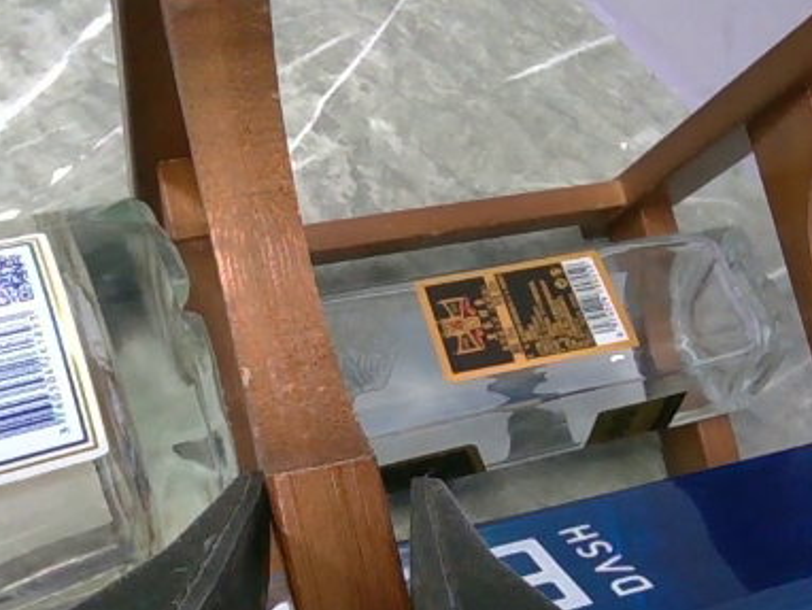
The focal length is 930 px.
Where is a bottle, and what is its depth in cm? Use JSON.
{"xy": [511, 362], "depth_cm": 32.6}
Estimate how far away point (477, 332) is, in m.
0.331
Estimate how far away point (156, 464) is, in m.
0.182
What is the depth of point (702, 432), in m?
0.374
